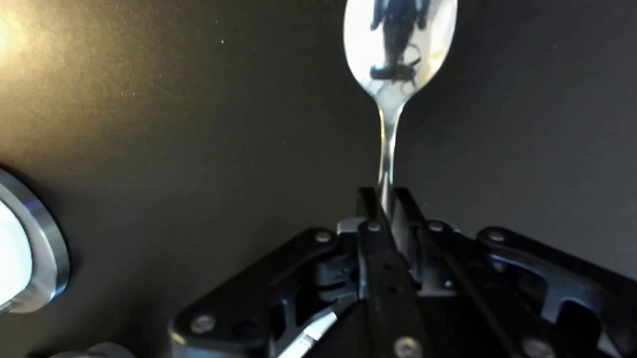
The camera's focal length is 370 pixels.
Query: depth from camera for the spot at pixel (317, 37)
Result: The camera is separated from the spot at pixel (317, 37) by 222 millimeters.
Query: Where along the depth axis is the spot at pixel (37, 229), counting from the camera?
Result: The estimated depth of the spot at pixel (37, 229) from the camera is 331 millimeters.
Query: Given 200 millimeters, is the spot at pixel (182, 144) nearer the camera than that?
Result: No
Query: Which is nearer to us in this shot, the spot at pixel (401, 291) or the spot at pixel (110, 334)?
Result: Between the spot at pixel (401, 291) and the spot at pixel (110, 334), the one that comes first in depth is the spot at pixel (401, 291).
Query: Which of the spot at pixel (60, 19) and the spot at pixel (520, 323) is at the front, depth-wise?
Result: From the camera's viewpoint, the closer of the spot at pixel (60, 19) and the spot at pixel (520, 323) is the spot at pixel (520, 323).
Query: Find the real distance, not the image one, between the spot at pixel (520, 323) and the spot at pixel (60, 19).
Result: Measured point to point, the spot at pixel (520, 323) and the spot at pixel (60, 19) are 328 millimeters apart.
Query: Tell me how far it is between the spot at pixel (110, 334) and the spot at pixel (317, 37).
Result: A straight line from the spot at pixel (110, 334) to the spot at pixel (317, 37) would be 371 millimeters long.
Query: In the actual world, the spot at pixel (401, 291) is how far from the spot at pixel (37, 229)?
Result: The distance separating the spot at pixel (401, 291) and the spot at pixel (37, 229) is roughly 368 millimeters.
